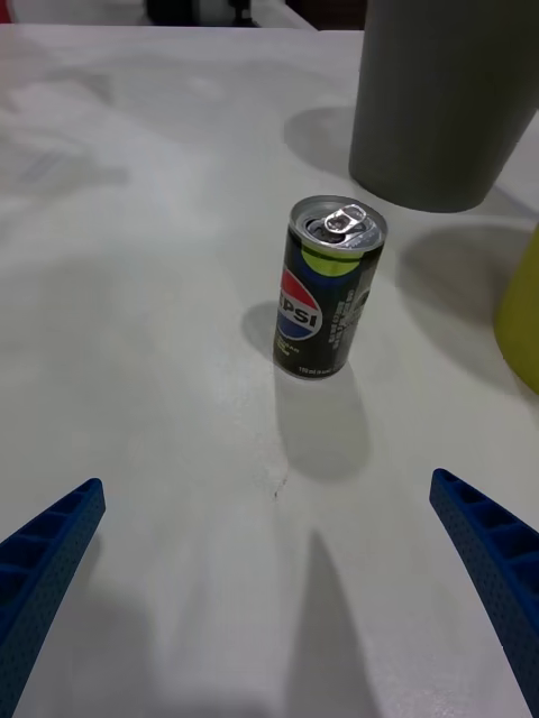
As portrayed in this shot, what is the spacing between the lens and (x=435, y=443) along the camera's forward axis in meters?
0.27

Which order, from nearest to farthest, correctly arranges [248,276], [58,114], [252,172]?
1. [248,276]
2. [252,172]
3. [58,114]

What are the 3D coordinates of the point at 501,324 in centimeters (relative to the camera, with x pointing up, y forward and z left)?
(2.8, 32.5, -17.5)

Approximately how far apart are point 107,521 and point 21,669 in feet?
0.44

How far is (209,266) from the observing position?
35.6 centimetres

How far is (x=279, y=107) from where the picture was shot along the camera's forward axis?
0.59 m

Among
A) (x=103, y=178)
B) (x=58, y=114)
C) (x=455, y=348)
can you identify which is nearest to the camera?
(x=455, y=348)

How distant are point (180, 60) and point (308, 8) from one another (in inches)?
129.43

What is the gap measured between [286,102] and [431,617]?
630mm

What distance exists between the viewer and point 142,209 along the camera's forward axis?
0.40 meters

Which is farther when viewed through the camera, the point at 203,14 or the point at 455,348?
the point at 203,14

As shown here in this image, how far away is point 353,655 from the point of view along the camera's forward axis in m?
0.19

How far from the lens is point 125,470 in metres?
0.23

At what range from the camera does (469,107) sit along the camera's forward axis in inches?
14.31

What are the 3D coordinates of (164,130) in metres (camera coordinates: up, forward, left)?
(0.273, 0.515, 0.118)

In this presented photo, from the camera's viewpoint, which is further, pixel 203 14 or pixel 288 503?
pixel 203 14

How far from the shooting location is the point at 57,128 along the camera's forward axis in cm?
49.2

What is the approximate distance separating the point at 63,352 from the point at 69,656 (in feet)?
0.56

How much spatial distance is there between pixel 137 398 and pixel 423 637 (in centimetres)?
19.3

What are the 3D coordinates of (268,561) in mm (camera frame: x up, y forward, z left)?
(-96, 212, -2)

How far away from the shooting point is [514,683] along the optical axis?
189mm

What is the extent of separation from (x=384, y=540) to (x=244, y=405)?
0.11 meters

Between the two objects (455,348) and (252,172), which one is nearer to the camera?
(455,348)
